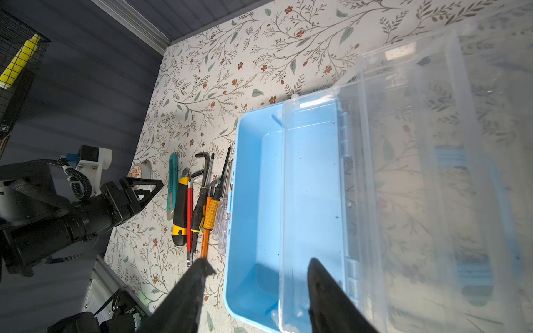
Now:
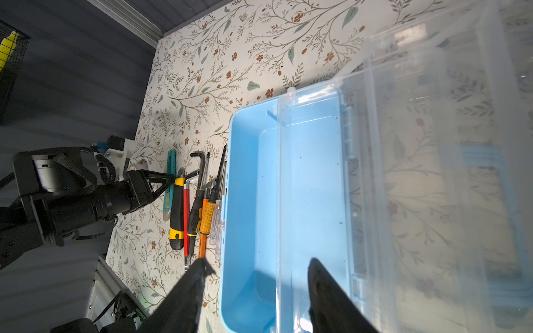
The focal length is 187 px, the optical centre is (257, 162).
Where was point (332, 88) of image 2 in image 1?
[331, 96]
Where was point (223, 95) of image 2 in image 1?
[228, 100]
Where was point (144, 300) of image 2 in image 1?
[144, 297]
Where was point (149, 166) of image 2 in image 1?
[153, 166]
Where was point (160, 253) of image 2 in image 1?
[162, 250]
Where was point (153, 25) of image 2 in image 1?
[162, 33]
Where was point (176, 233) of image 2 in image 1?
[180, 230]
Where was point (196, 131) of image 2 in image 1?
[202, 134]
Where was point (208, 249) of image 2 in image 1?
[211, 245]
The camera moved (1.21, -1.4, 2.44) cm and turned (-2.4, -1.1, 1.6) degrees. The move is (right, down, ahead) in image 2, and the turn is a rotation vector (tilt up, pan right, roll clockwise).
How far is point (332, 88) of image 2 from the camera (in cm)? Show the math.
In image 1: (331, 96)
Lens distortion: small
Corrected for the turn = (331, 96) rotated by (2.4, 1.1, -1.6) degrees = (334, 84)
Disparity in y = 84 - 88 = -4 px, too small to triangulate
Estimated depth ≈ 18.6 cm
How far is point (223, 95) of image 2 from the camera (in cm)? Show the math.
In image 1: (228, 100)
Lens distortion: small
Corrected for the turn = (228, 100) rotated by (2.4, 1.1, -1.6) degrees = (229, 92)
Disparity in x = 229 - 223 = 6 px, too small to triangulate
Estimated depth ≈ 40.8 cm
